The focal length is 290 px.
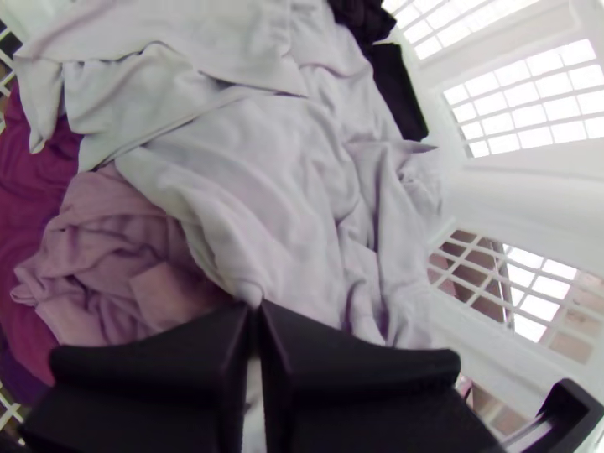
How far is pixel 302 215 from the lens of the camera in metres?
0.16

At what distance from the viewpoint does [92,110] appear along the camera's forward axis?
134 mm

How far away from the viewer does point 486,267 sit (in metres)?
0.21

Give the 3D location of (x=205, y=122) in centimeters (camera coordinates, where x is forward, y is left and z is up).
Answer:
(14.0, 5.0, 5.6)

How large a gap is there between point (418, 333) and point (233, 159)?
166 millimetres

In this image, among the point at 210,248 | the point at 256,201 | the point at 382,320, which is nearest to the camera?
the point at 210,248

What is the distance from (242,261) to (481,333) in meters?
0.17

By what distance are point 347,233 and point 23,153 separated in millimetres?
248

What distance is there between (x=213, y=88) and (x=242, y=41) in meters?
0.05

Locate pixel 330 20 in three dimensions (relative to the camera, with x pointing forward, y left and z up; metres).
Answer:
(0.207, -0.033, 0.179)

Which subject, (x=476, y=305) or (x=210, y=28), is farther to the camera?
(x=476, y=305)

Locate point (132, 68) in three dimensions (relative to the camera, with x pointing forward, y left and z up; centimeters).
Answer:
(13.3, 9.7, 9.7)

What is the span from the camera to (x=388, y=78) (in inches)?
10.48

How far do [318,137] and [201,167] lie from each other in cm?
8.1

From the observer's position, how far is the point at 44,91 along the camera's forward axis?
12.4 centimetres

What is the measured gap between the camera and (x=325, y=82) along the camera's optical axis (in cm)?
19.6

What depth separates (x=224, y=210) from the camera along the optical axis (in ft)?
0.39

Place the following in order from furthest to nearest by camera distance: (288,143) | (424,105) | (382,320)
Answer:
(424,105) > (382,320) > (288,143)

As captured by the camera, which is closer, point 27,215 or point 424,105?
point 27,215

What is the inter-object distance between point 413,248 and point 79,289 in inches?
8.90

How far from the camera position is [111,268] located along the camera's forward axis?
5.02 inches

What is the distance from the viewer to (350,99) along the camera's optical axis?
0.23 m

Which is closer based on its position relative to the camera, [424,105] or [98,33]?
[98,33]
